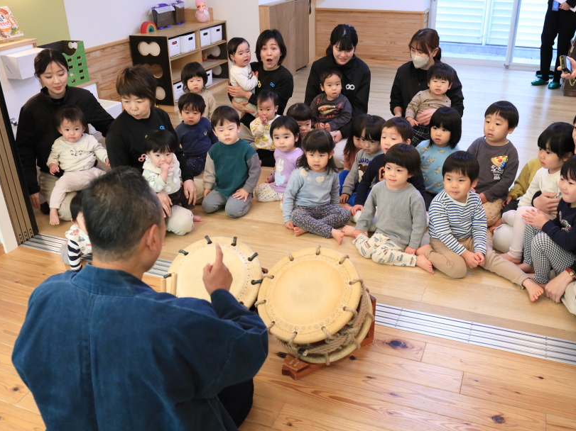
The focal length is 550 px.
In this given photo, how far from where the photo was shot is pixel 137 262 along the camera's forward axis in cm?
135

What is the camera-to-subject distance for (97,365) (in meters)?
1.25

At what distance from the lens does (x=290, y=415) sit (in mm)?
2037

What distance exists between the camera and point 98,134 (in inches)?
155

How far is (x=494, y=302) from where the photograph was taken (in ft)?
8.63

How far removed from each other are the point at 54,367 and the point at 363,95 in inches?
135

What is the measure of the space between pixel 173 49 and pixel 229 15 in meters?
1.11

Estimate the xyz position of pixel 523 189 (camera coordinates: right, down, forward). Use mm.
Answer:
(1399, -154, 3299)

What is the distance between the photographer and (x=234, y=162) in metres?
3.55

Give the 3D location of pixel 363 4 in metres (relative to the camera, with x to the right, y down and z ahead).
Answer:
(0.97, -2.69, 6.99)

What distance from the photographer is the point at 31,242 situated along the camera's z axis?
10.6 feet

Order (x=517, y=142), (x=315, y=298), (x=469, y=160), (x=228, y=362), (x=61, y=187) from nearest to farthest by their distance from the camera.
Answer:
(x=228, y=362) → (x=315, y=298) → (x=469, y=160) → (x=61, y=187) → (x=517, y=142)

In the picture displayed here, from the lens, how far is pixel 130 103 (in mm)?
3218

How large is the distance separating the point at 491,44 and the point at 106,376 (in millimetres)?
7238

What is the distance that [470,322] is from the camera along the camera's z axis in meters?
2.49

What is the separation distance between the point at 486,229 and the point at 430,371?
1052 millimetres

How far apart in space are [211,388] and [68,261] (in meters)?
1.88

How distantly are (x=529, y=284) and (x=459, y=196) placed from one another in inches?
21.2

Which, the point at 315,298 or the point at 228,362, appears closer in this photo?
the point at 228,362

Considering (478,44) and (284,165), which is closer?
(284,165)

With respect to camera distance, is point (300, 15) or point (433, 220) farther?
point (300, 15)

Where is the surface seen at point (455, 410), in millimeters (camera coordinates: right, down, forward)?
(615, 719, 2026)

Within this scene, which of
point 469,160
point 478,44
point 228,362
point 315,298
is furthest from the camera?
point 478,44
